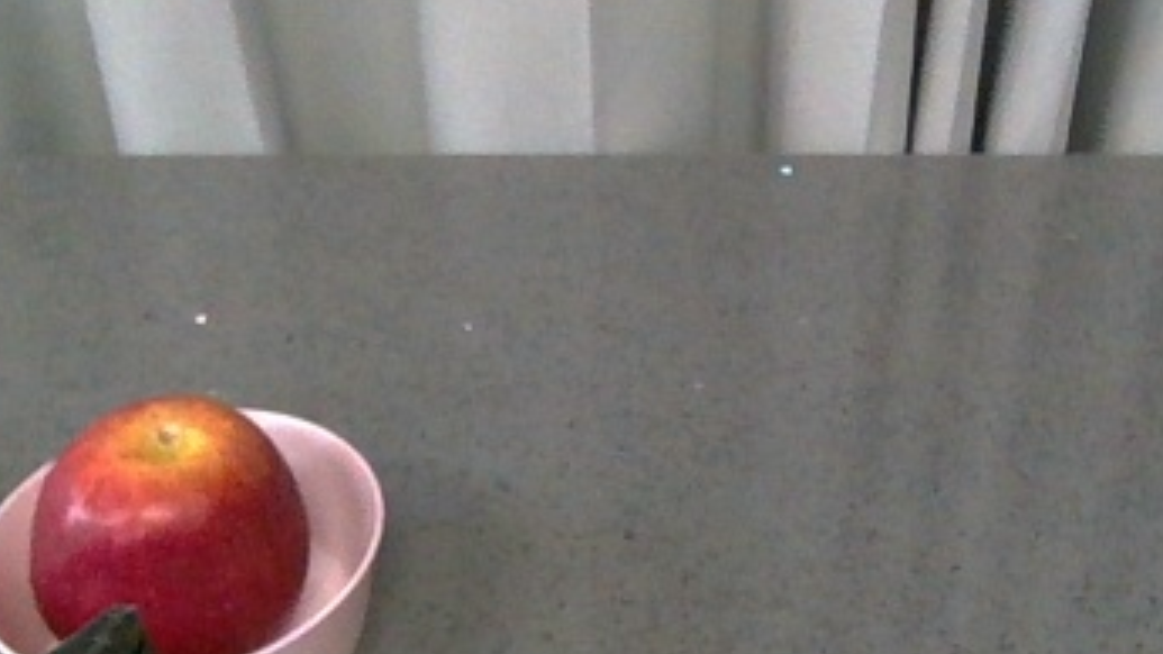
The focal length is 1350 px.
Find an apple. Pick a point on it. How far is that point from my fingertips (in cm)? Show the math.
Where the fingertips would meet: at (703, 648), depth: about 10.0 cm
Apple: at (166, 514), depth: about 36.3 cm
Ahead = object depth - fingertip depth = 36.3 - 10.0 = 26.3 cm
Right of the fingertips: about -12.5 cm
Down from the fingertips: about 2.3 cm
Total distance = sqrt(ahead^2 + right^2 + down^2) = sqrt(26.3^2 + (-12.5)^2 + 2.3^2) = 29.2 cm
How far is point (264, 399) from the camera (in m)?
0.530
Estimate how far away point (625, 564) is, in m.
0.448
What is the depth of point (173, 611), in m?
0.367
